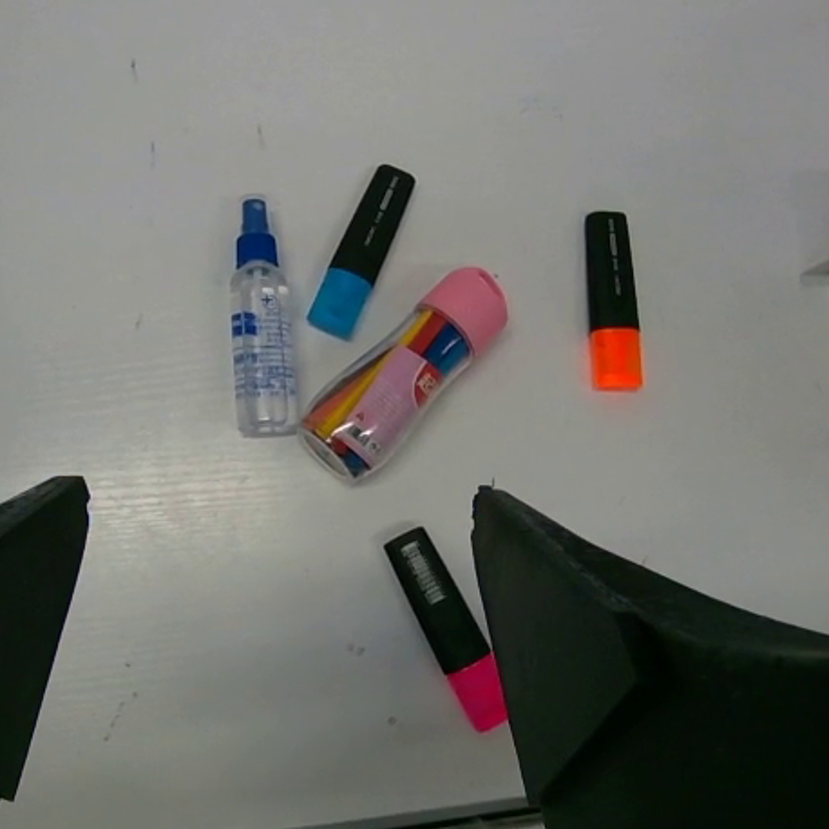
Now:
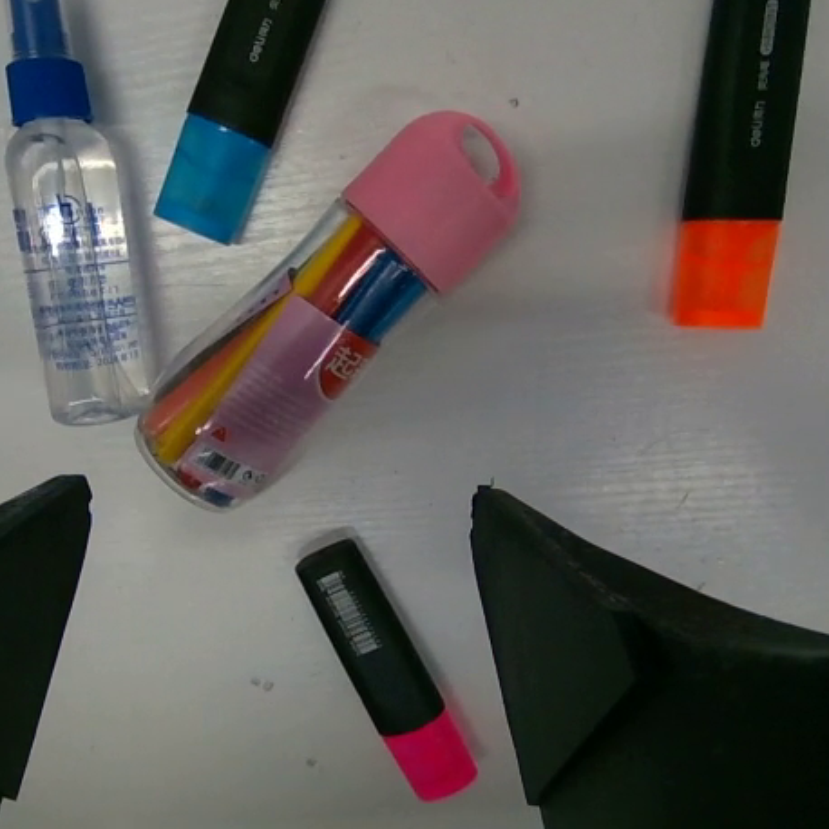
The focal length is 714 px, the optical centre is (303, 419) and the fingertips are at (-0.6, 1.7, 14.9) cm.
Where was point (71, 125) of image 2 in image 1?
[269, 267]
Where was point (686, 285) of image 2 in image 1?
[599, 365]
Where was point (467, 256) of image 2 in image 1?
[488, 333]
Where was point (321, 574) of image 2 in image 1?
[403, 544]
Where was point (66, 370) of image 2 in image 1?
[257, 397]
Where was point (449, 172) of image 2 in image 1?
[478, 287]
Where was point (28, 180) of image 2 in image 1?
[243, 293]
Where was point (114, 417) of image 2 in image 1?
[282, 431]
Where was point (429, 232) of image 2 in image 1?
[472, 312]
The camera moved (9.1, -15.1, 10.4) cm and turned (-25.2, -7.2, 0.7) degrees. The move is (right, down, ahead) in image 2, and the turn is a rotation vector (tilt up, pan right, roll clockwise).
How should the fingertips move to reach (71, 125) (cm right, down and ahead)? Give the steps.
In image 1: (269, 267)
Lens distortion: small
Without the rotation = (269, 267) rotated by (25.2, 7.2, -0.7) degrees = (358, -125)
Shift in x = 358 - 71 = 287 px
Pixels from centre = 358 - 303 = 55 px
Depth = (focal length * move right - pixels from centre * move ahead) / shift = (714 * 9.1 - 55 * 10.4) / 287 = (6497.4 - 572) / 287 = 5925.4 / 287 = 20.6 cm
Right of the camera = (x - centre x) * depth / focal length = (71 - 303) * 20.6 / 714 = -6.7 cm
Down from the camera = (y - centre y) * depth / focal length = (125 - 419) * 20.6 / 714 = -8.5 cm
From the fingertips = (right, down, depth) - fingertips = (-6.7, -8.5, 20.6) - (-0.6, 1.7, 14.9) = (-6.1, -10.2, 5.7) cm
If I closed now, would that point be between the fingertips? no
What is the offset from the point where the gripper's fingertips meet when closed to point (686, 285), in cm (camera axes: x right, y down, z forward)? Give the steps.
In image 1: (599, 365)
Lens distortion: small
Without the rotation = (599, 365) rotated by (25.2, 7.2, -0.7) degrees = (765, -9)
Shift in y = -9 - 285 = -294 px
Pixels from centre = -9 - 419 = -428 px
Depth = (focal length * move down - pixels from centre * move ahead) / shift = (714 * (-15.1) - (-428) * 10.4) / (-294) = (-10781.4 - (-4451.2)) / (-294) = -6330.2 / (-294) = 21.5 cm
Right of the camera = (x - centre x) * depth / focal length = (686 - 303) * 21.5 / 714 = 11.5 cm
Down from the camera = (y - centre y) * depth / focal length = (285 - 419) * 21.5 / 714 = -4.0 cm
From the fingertips = (right, down, depth) - fingertips = (11.5, -4.0, 21.5) - (-0.6, 1.7, 14.9) = (12.1, -5.7, 6.6) cm
If I closed now, would that point be between the fingertips? no
